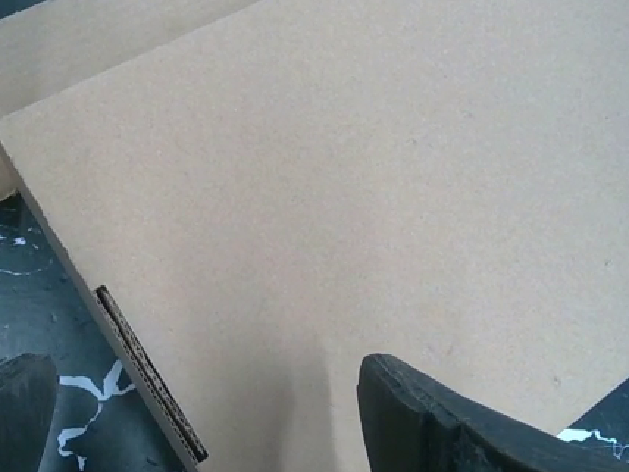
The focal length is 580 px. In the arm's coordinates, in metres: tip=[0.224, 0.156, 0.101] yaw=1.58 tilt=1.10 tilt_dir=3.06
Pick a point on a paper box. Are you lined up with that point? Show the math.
Paper box: pixel (296, 161)
Where the gripper would land if lowered vertically: (189, 375)
Offset right in the picture ~ 0.035 m
Offset up in the picture ~ 0.071 m
Picture right, in the arm's axes = (cos(yaw), sin(yaw)) = (cos(1.58), sin(1.58)) = (-0.009, 1.000)
Picture up, in the arm's axes = (-sin(yaw), cos(yaw)) = (-1.000, -0.009)
Move = offset right * picture right + offset up * picture up = 0.035 * (-0.009, 1.000) + 0.071 * (-1.000, -0.009) = (-0.071, 0.034) m
Target = tip + move = (0.224, 0.156) + (-0.071, 0.034) = (0.153, 0.190) m
Length of the move = sqrt((-0.071)**2 + 0.034**2) = 0.079 m
Lined up (within 0.02 m)? 0.079 >= 0.02, so no
